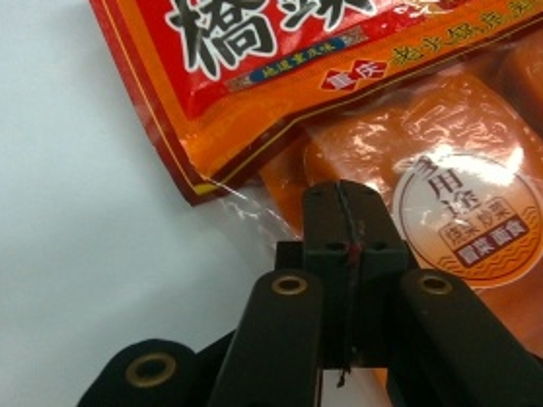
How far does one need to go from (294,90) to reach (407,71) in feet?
0.108

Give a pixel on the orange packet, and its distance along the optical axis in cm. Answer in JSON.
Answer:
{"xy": [489, 213], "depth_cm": 9.9}

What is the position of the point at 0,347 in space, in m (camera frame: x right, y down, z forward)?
(-0.069, 0.037, 0.111)

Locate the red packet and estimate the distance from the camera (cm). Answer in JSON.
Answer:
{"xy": [324, 49], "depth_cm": 12.0}

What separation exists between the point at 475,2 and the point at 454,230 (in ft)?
0.253

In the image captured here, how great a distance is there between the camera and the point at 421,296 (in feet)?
0.220

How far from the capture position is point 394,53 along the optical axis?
119mm

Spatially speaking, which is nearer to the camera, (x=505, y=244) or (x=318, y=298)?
(x=318, y=298)

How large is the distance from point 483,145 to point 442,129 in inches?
0.45

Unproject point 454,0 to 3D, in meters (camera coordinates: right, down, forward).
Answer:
(0.057, -0.063, 0.127)

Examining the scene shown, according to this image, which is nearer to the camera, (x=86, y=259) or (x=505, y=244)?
(x=505, y=244)

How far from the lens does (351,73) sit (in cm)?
11.6

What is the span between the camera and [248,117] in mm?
110

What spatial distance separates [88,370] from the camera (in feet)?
0.358

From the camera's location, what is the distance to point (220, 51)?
119mm

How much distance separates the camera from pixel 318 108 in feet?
0.363

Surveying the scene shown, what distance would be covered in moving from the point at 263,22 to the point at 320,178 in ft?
0.160

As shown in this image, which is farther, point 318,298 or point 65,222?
point 65,222

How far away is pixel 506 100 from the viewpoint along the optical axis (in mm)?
118
